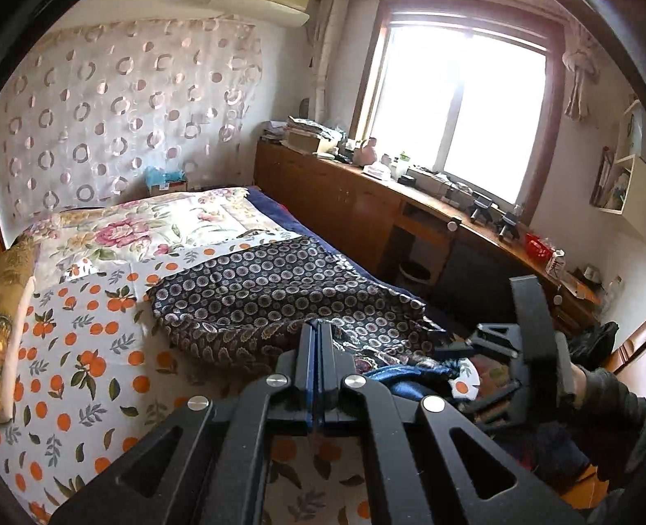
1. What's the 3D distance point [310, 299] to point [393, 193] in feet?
4.1ft
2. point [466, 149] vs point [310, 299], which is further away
point [466, 149]
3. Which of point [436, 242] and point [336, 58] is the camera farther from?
point [336, 58]
